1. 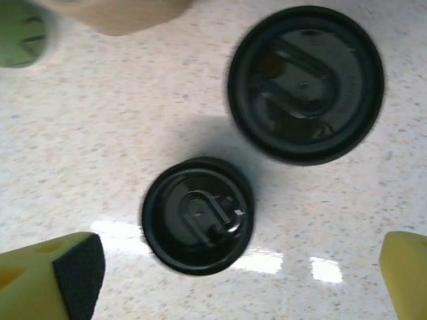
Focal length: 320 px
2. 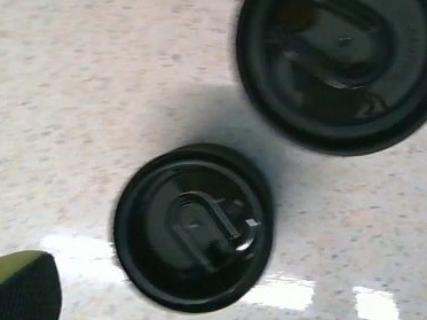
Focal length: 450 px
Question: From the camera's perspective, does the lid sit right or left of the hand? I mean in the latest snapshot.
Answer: right

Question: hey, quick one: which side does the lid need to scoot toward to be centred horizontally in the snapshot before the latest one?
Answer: left

